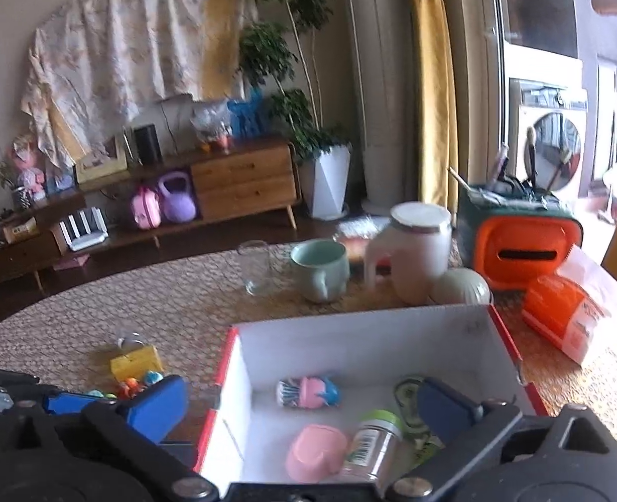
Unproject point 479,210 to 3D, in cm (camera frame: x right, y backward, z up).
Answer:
(24.2, -49.5, 6.2)

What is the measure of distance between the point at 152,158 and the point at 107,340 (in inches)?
63.03

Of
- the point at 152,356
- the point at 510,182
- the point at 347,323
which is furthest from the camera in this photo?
the point at 510,182

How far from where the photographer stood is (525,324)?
0.46 meters

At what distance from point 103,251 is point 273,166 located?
45.14 inches

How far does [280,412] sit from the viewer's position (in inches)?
15.45

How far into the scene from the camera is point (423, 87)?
4.968ft

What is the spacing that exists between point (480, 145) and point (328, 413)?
161.6 cm

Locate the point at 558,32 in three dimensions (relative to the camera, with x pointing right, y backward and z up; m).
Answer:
(1.354, -1.458, 1.252)

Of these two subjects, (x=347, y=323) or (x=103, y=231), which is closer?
(x=347, y=323)

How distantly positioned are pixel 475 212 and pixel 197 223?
5.227 feet

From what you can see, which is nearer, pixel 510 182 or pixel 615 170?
pixel 510 182

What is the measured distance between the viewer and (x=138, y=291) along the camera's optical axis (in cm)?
68.2

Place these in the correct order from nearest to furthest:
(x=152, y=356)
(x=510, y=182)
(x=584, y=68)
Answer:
(x=152, y=356), (x=510, y=182), (x=584, y=68)

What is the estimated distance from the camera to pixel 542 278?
440 millimetres

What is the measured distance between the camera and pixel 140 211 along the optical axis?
178.4cm

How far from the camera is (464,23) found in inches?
53.16

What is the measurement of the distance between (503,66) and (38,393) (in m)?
1.83

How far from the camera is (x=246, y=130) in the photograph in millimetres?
2006

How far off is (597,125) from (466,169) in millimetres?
1147

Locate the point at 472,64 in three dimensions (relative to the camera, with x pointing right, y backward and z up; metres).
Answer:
(0.734, -1.439, 0.867)

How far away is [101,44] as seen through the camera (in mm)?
1543

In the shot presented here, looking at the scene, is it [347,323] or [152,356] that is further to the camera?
[152,356]
